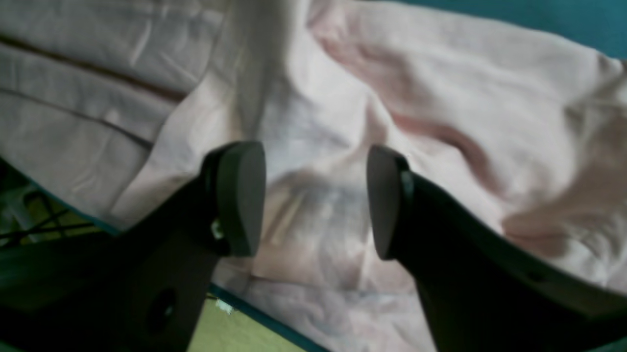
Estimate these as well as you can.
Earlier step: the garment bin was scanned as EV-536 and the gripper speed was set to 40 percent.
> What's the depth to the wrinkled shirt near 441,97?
15.9 cm
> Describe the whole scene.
A pale, creased cloth lies spread over a teal surface, with two black gripper fingers reaching in from the bottom corners. At the lower left, past the edge of the surface, there is a dark area with some thin dark cable-like shapes. A yellowish-green patch is visible at the bottom.
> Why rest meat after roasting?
Resting lets the juices settle back through the meat, so less is lost when it is cut.
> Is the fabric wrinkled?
Yes, it's wrinkled.
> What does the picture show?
Two black gripper fingers are positioned over a crumpled, pale pinkish-grey piece of fabric.
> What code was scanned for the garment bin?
The garment bin was scanned as EV-536.
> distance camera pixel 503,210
15.1 cm
